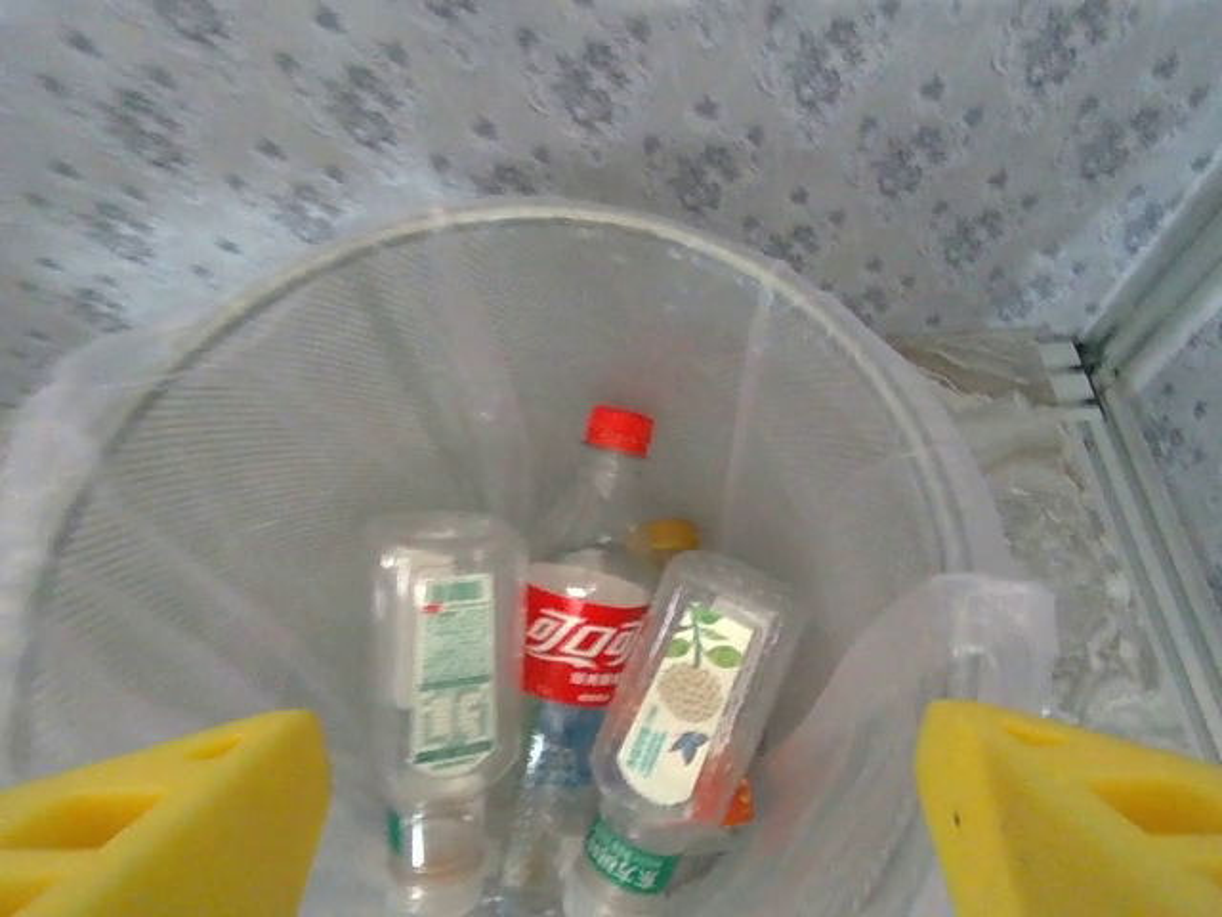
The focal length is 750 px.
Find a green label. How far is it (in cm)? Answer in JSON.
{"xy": [638, 870], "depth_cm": 29.6}
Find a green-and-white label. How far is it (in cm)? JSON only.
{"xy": [455, 619], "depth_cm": 27.5}
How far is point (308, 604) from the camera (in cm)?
31.1
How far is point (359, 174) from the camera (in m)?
0.413
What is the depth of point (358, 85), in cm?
36.6
